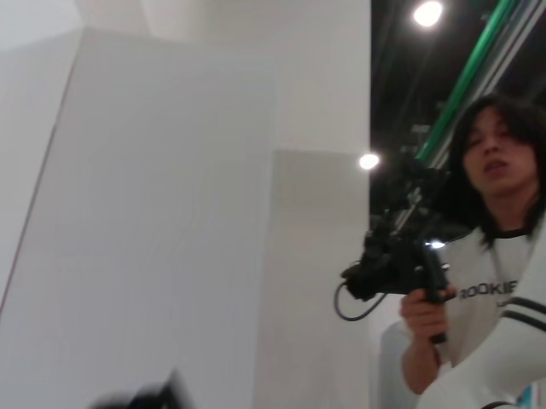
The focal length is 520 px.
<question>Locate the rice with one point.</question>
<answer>I can't find the rice in this picture.</answer>
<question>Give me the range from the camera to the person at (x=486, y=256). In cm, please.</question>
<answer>111.1 cm</answer>
